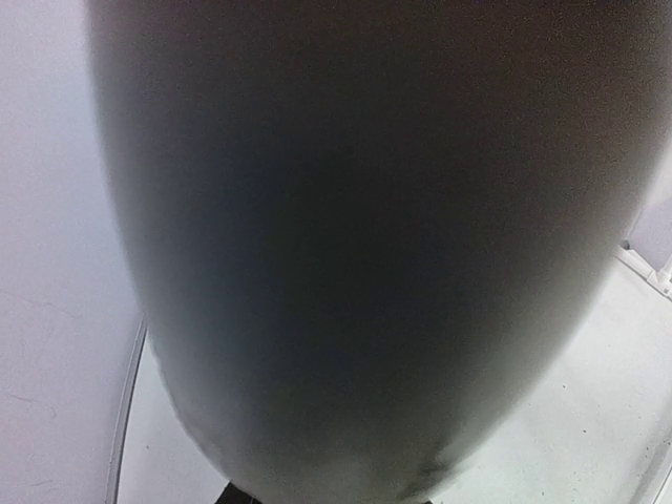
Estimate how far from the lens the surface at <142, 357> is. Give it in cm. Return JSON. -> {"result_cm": 42}
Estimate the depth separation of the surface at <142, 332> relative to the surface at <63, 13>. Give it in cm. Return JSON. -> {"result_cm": 22}
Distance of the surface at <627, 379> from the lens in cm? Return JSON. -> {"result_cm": 39}
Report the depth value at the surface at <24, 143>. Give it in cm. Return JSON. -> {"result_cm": 22}
